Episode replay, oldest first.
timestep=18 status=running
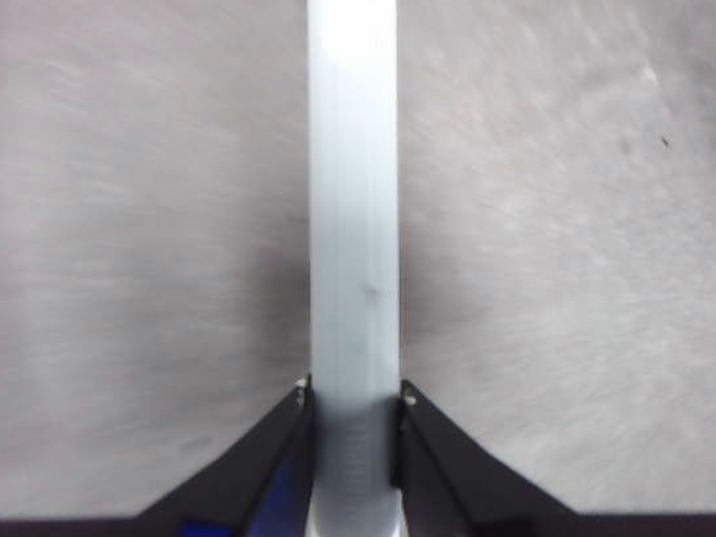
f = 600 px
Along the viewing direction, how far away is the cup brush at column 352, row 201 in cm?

11.4 cm

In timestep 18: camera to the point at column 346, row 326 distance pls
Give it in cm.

11.5 cm

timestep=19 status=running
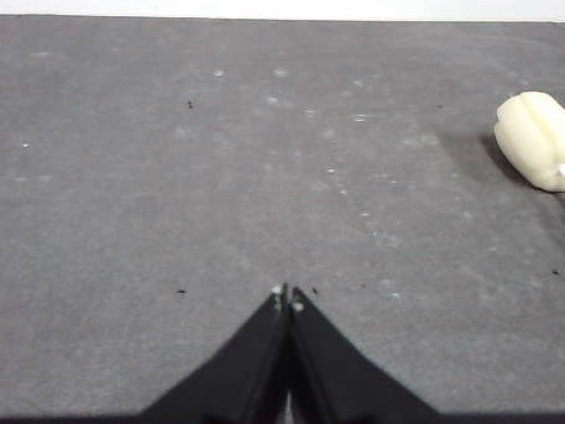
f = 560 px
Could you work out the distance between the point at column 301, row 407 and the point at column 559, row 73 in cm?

62.5 cm

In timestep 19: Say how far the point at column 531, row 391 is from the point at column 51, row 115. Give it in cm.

40.8 cm

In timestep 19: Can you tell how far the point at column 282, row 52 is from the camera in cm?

63.3 cm

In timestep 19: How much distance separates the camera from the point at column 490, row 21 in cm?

77.0 cm

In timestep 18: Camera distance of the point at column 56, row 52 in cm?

36.0 cm

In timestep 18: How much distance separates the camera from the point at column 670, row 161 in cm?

35.5 cm

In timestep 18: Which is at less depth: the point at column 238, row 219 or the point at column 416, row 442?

the point at column 416, row 442

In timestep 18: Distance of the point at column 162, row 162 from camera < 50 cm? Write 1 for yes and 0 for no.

1

